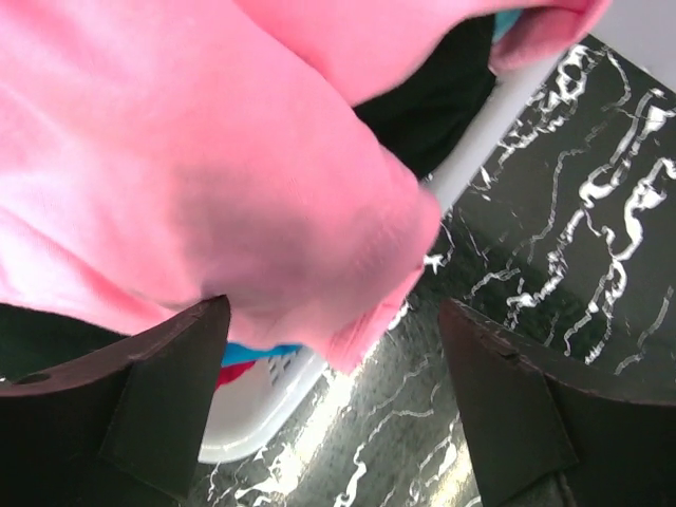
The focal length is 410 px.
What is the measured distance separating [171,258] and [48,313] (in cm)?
7.1

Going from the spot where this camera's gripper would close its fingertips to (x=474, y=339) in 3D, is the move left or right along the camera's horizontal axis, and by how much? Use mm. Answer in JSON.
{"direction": "right", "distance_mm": 41}

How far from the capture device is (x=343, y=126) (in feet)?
0.450

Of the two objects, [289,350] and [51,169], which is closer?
[51,169]

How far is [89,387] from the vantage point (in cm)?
7.0

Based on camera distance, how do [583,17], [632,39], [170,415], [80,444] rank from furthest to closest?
[632,39] → [583,17] → [170,415] → [80,444]

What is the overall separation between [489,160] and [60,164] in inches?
10.88

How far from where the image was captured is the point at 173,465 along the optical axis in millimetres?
105

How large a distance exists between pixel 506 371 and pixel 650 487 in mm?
40

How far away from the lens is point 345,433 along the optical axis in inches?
12.54

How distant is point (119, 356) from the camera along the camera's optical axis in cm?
9.0

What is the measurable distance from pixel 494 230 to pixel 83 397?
0.299 m

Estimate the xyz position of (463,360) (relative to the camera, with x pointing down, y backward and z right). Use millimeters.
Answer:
(32, -128, 39)

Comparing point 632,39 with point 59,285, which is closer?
point 59,285

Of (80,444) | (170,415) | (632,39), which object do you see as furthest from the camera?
(632,39)

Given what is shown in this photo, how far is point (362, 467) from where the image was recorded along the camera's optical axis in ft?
1.054

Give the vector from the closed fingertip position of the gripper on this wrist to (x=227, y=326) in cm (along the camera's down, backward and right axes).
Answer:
(0.6, -0.2, -3.9)

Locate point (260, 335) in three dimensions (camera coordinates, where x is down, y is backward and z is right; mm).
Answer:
(32, -167, -32)

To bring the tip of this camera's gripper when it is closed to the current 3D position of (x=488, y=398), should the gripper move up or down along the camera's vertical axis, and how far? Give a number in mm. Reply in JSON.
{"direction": "down", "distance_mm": 17}

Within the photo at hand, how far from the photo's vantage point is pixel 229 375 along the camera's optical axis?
22.7 centimetres

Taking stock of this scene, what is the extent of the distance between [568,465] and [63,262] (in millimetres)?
166

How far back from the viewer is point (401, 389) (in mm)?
319

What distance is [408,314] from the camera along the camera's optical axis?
1.035 feet

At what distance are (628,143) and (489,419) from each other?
312 millimetres

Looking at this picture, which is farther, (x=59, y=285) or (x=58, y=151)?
(x=59, y=285)

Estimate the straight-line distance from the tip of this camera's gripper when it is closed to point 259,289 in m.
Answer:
0.029

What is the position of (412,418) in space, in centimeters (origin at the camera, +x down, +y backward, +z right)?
(12.6, -32.1, 5.7)
